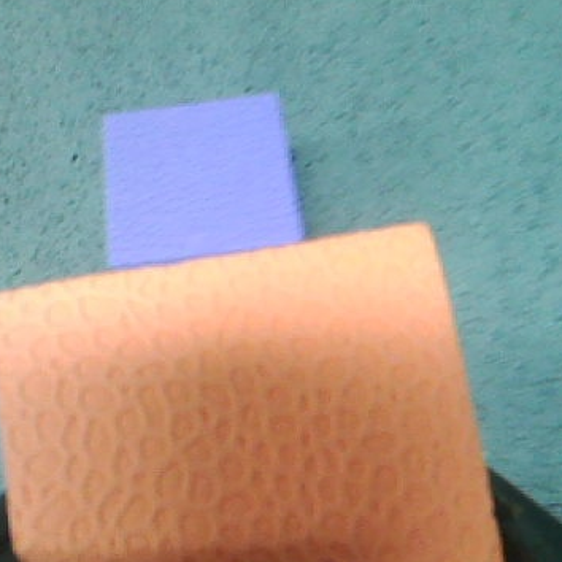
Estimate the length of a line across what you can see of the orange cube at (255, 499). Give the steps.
True span ≈ 5.7 cm
Endpoints: (12, 539), (484, 463)
Span in the image = √((484 - 12)² + (539 - 463)²) = 478 px
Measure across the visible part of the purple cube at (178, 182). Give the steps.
True span ≈ 6.0 cm
Endpoints: (105, 192), (293, 168)
Span in the image = √((293 - 105)² + (192 - 168)²) = 190 px
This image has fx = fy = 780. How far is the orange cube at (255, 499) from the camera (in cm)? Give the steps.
Depth = focal length × true span / span in the image = 780 × 5.7 / 478 = 9.3 cm
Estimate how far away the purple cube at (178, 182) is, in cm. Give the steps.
Depth = focal length × true span / span in the image = 780 × 6.0 / 190 = 24.6 cm
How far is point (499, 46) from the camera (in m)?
0.340
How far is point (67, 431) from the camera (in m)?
0.093
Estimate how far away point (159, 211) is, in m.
0.244
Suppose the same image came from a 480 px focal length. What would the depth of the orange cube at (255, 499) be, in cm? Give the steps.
Depth = focal length × true span / span in the image = 480 × 5.7 / 478 = 5.7 cm
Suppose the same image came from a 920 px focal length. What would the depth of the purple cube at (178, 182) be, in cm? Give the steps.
Depth = focal length × true span / span in the image = 920 × 6.0 / 190 = 29.1 cm
